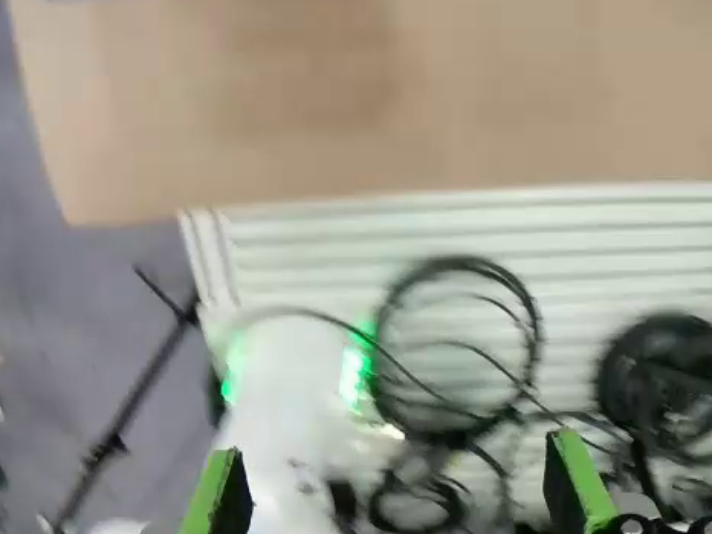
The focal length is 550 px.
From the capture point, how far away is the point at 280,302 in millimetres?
660

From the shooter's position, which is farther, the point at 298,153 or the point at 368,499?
the point at 368,499

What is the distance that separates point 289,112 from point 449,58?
128mm

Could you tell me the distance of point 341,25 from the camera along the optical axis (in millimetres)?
376

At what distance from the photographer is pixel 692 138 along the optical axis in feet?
1.23

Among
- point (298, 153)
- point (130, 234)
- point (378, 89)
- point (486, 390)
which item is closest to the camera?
point (378, 89)

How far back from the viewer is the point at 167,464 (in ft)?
6.42

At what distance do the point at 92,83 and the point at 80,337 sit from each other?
1.55 metres

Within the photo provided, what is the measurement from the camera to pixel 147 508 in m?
2.13

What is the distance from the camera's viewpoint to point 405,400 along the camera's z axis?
689 millimetres

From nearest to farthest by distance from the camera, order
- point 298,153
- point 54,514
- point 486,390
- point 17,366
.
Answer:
point 298,153 < point 486,390 < point 17,366 < point 54,514

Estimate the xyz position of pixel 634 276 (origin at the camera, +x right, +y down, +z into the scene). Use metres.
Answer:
(0.325, 0.010, 0.590)

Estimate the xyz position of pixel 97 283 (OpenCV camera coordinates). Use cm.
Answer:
(-81.9, 5.1, 161.8)

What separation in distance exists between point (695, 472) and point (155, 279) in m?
1.46

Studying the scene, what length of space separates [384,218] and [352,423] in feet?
0.77

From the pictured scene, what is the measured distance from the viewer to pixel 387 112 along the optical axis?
404mm

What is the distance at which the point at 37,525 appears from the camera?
7.923 feet

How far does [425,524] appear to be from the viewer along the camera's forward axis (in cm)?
80.2

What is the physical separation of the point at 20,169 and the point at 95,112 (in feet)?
4.32

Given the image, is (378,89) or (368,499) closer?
(378,89)

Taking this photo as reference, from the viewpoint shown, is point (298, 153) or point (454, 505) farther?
point (454, 505)

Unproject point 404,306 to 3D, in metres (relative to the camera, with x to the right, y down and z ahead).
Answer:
(0.056, 0.046, 0.639)

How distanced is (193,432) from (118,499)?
70.8 cm
